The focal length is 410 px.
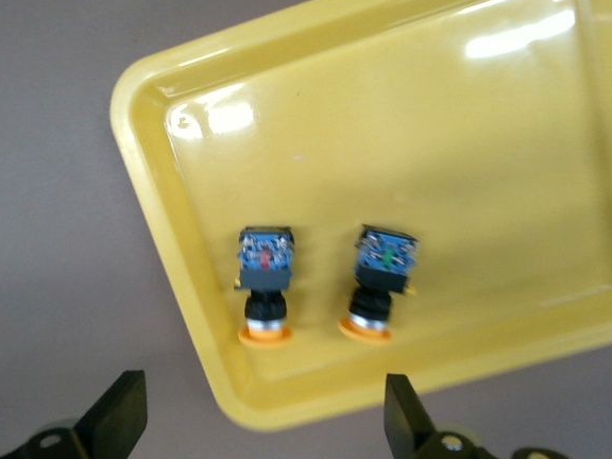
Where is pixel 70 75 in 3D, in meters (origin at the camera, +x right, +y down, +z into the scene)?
(-0.162, -0.106, 0.278)

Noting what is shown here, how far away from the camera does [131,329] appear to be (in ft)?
1.023

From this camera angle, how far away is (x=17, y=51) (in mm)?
275

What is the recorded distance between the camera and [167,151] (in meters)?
0.282

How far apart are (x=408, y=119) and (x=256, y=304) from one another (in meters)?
0.163

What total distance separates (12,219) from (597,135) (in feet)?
1.376

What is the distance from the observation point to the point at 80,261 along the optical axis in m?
0.302

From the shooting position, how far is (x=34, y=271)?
0.996 feet

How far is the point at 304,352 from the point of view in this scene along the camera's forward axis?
0.315 m

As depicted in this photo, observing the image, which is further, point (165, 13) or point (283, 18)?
point (165, 13)

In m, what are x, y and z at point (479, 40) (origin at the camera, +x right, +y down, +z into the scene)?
(0.114, -0.124, 0.271)

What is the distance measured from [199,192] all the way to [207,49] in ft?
0.311

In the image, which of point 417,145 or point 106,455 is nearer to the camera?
point 106,455

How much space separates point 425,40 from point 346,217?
0.128 m

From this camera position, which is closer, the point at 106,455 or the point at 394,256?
the point at 106,455

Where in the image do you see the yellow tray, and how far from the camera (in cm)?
(464, 137), 28.3 cm

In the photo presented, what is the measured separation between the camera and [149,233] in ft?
0.977

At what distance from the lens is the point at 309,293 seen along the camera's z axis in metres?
0.306
